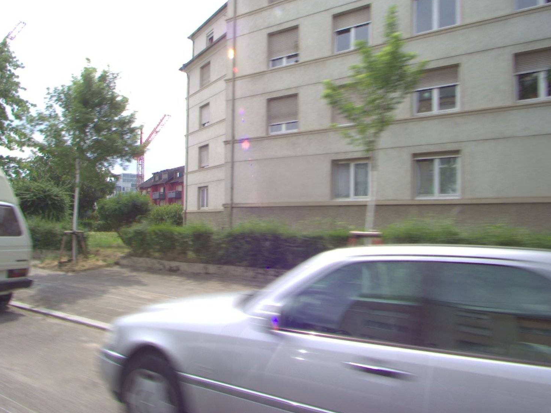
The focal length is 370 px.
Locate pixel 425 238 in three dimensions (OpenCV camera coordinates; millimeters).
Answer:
(2871, 605, 7239)

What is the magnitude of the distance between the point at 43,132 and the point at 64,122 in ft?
3.26

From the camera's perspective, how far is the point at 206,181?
2697 cm

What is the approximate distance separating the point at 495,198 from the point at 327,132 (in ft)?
21.6

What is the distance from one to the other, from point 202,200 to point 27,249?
21908 mm

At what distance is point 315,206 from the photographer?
15.8 metres

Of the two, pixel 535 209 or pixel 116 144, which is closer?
pixel 116 144

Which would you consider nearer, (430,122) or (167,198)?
(430,122)

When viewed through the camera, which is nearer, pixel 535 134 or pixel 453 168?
pixel 535 134

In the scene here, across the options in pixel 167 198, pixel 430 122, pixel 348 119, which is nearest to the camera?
pixel 348 119

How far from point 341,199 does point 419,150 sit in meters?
3.48

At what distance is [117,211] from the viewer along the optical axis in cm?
1457

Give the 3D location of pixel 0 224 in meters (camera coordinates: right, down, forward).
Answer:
(-4.62, 0.29, 5.91)

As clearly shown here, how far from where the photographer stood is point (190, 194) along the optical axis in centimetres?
2897

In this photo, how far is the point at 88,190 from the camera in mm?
33994

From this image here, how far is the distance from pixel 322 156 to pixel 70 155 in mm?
9647

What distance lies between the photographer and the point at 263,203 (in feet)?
56.0

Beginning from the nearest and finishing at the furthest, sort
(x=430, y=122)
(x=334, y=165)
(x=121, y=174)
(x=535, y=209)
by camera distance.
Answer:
1. (x=121, y=174)
2. (x=535, y=209)
3. (x=430, y=122)
4. (x=334, y=165)

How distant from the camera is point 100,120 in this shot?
9.94 metres

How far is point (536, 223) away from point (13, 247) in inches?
561

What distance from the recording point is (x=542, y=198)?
1240cm

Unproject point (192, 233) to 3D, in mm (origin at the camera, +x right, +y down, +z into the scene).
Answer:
(-2269, 710, 9892)

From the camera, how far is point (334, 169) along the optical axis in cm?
1575
